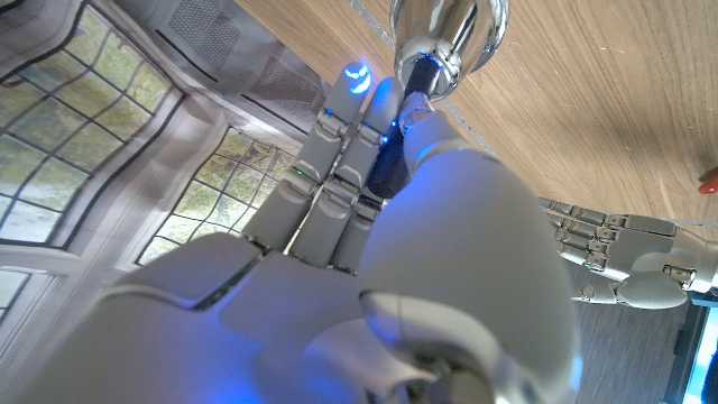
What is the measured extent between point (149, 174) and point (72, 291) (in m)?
0.24

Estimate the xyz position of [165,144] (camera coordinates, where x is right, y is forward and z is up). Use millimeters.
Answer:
(-380, 478, 118)

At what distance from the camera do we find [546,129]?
0.44 m

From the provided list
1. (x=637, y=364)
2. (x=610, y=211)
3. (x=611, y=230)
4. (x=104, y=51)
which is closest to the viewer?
(x=611, y=230)

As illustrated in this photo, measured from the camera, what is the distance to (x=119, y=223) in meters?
0.43

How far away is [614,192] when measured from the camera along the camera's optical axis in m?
0.50

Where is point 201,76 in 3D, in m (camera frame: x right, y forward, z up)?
(-0.339, 0.521, 0.259)

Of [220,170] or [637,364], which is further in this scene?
[637,364]

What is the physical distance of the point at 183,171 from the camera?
47.0 centimetres

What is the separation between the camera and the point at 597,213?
0.40 meters

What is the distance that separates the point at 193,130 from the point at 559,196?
2.734ft

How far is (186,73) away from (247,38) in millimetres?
151

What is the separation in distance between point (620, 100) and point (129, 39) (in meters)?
0.78

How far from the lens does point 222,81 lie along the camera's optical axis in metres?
0.54

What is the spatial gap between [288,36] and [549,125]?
54.5 cm

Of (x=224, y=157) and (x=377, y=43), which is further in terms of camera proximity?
(x=224, y=157)

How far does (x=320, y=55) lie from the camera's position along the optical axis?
0.56 m

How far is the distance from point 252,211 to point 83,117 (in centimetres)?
29.0

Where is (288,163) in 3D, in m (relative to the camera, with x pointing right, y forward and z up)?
(-0.168, 0.561, 0.099)

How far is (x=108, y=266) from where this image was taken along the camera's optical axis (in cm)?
46.4

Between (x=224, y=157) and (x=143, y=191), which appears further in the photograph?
(x=224, y=157)

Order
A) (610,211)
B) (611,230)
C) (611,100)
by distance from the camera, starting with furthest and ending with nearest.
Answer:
(610,211) → (611,230) → (611,100)

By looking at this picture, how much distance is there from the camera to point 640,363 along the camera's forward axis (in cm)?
140.5
